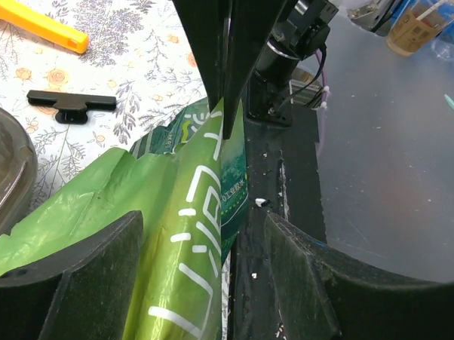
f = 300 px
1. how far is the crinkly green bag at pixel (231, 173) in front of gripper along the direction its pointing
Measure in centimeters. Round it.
7 cm
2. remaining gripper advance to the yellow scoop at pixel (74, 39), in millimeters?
309 mm
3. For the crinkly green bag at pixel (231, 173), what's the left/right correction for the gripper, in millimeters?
20 mm right
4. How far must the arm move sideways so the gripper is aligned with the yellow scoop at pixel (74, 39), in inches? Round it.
7 in left
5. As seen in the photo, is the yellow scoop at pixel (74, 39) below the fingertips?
no
